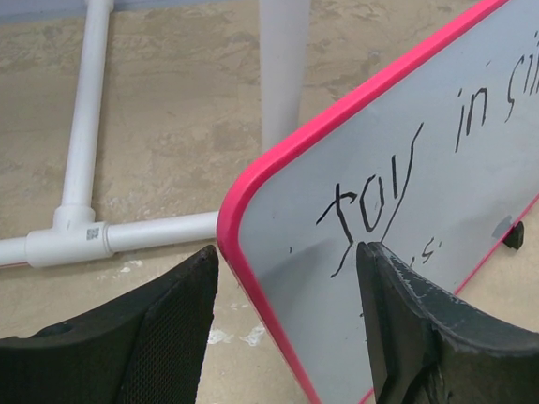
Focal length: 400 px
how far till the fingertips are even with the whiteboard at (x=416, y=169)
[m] Approximately 0.061 metres
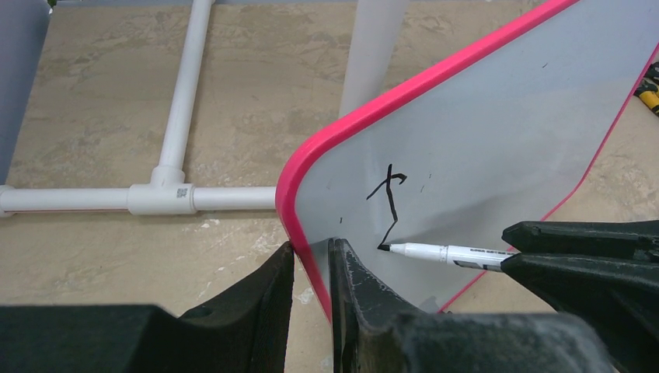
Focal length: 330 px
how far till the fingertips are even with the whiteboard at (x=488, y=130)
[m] Approximately 0.057 metres
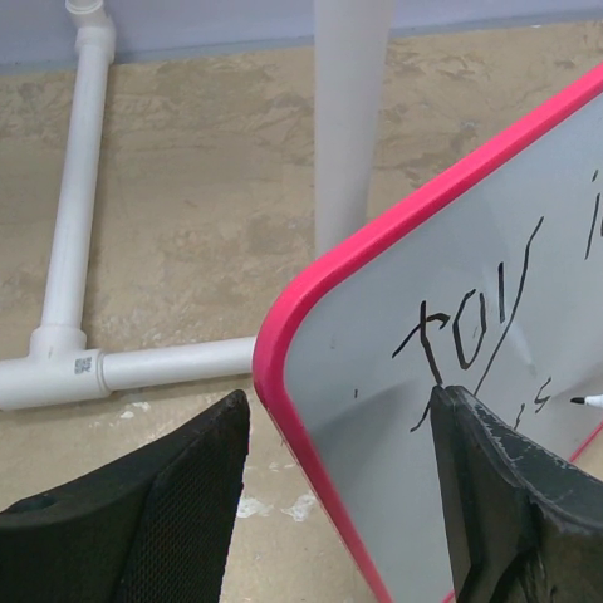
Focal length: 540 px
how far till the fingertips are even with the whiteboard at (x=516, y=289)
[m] Approximately 0.051 metres
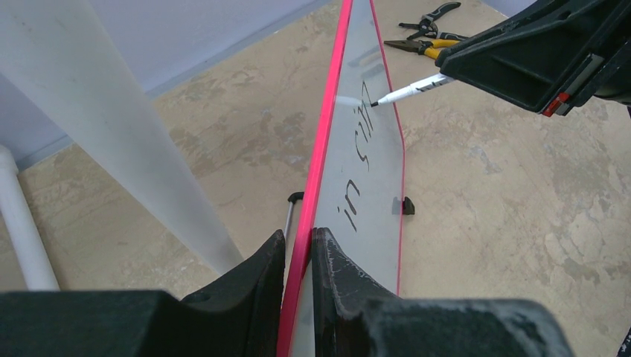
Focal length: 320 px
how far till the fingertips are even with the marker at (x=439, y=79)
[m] Approximately 0.148 metres
